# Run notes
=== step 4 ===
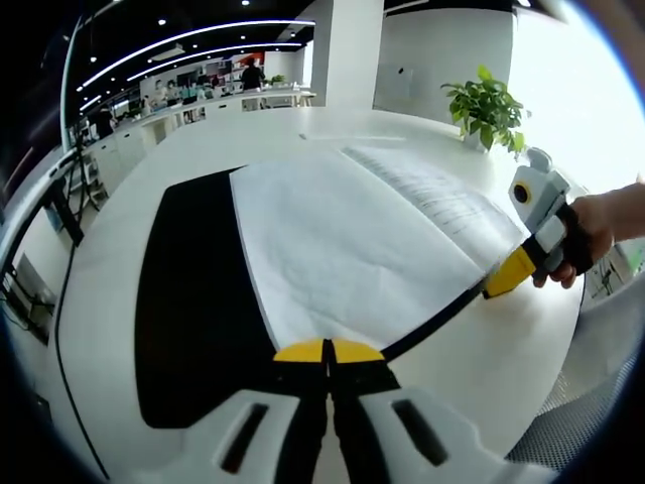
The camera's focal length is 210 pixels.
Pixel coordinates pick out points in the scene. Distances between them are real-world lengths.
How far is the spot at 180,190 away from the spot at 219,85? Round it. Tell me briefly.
Roughly 5.03 meters.
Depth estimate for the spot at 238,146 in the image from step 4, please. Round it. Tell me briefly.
0.39 meters.
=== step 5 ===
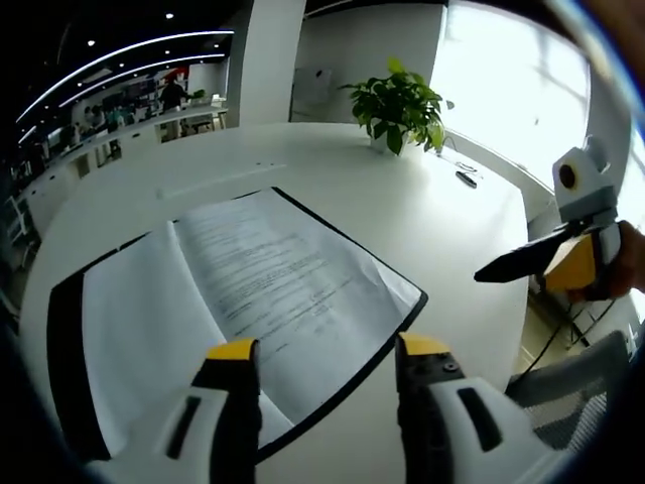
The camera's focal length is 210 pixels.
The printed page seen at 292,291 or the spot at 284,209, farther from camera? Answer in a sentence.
The spot at 284,209 is farther.
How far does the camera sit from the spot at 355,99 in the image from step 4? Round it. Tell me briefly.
2.47 meters, roughly.
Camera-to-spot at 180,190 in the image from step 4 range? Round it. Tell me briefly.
About 0.26 meters.
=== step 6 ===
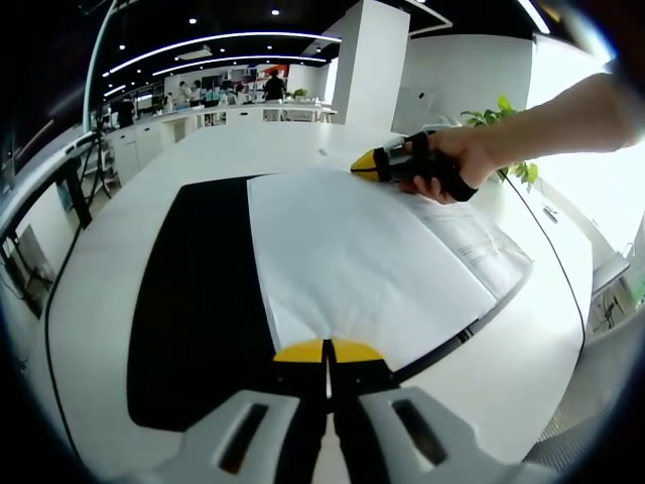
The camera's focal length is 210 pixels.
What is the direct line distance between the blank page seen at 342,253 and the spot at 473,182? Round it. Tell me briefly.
Best guess: 0.20 meters.
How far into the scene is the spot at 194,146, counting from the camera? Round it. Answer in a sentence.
The spot at 194,146 sits about 0.48 meters away.
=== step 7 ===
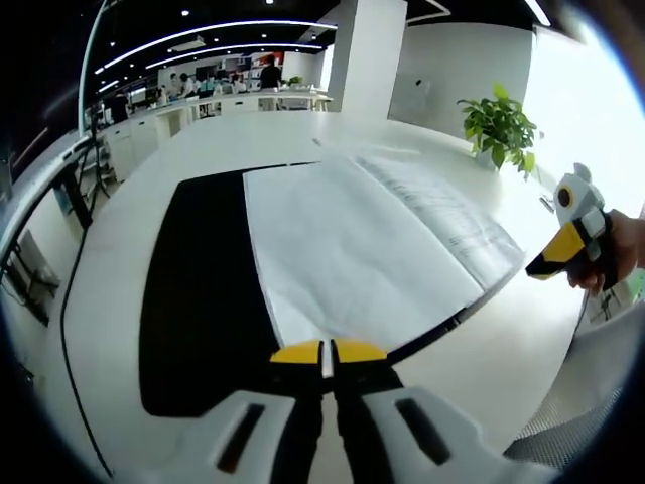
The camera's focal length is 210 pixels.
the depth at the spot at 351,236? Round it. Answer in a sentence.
That's 0.21 meters.
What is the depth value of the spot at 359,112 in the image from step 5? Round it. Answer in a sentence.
It's roughly 0.68 meters from the lens.
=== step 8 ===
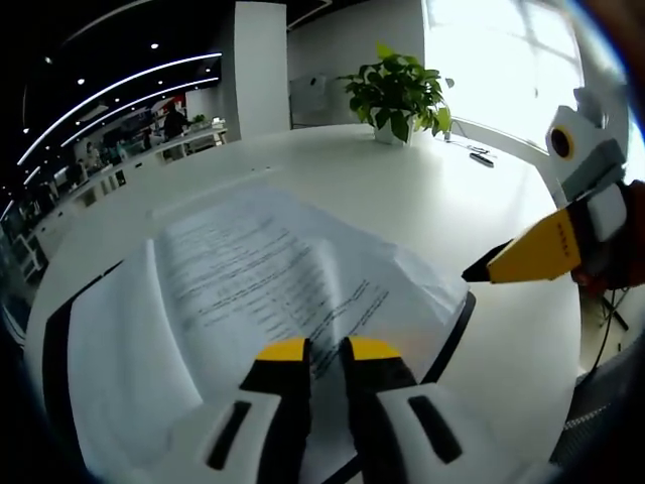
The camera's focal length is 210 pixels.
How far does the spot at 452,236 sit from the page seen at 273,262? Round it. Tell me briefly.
0.20 meters
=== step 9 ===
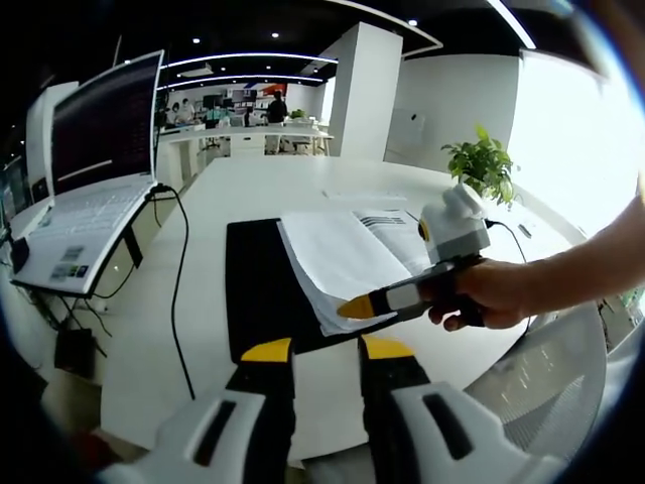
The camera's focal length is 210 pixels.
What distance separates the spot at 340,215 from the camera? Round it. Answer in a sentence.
The camera is 0.51 meters from the spot at 340,215.
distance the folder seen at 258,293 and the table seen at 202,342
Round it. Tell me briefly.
roughly 0.11 meters
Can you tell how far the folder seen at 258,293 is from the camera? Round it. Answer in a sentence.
The camera is 0.29 meters from the folder seen at 258,293.
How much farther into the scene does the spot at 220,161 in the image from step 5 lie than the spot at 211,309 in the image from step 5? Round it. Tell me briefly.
Something like 0.31 meters.
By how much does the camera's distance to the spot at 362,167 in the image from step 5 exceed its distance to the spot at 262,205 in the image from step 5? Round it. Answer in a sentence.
The spot at 362,167 in the image from step 5 is farther by 0.22 meters.
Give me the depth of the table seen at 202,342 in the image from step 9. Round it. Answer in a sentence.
It's 0.21 meters away.
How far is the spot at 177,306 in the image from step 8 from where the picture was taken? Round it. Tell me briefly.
About 0.13 meters from the camera.
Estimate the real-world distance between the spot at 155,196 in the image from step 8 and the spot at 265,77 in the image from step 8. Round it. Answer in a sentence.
They're about 2.63 meters apart.
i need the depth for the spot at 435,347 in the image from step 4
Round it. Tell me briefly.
Roughly 0.12 meters.
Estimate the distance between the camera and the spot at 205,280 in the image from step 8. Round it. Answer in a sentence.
That's 0.16 meters.
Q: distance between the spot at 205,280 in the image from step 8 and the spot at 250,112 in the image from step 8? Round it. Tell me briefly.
approx 2.78 meters
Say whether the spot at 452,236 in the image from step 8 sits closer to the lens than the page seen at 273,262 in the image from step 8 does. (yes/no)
No.
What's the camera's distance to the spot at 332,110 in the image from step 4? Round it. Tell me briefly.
About 0.81 meters.
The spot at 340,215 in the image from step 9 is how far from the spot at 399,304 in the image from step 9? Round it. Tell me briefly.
Around 0.34 meters.
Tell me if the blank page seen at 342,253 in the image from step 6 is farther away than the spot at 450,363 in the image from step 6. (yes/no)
Yes.
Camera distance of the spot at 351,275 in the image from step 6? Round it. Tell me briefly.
Around 0.17 meters.
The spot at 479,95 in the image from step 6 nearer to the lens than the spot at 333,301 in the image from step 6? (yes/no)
No.
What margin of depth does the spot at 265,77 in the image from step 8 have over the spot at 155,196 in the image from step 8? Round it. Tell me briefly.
1.67 meters farther.
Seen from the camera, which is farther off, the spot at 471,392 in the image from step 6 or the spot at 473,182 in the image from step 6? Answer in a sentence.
The spot at 473,182 in the image from step 6, it's more distant.
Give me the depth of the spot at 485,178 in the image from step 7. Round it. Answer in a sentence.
That's 0.49 meters.
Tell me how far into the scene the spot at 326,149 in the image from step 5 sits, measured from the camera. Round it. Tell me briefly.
Roughly 0.64 meters.
